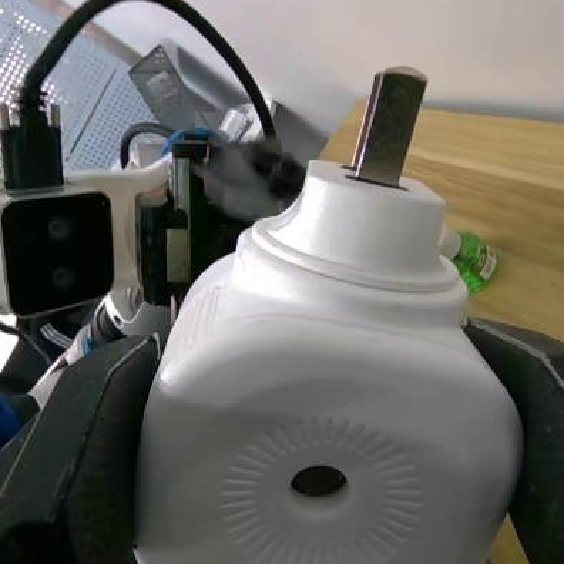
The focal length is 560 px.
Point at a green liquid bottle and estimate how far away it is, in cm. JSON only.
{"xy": [470, 254], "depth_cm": 42.3}
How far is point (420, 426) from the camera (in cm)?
7.5
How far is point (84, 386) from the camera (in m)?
0.078
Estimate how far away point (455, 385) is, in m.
0.074
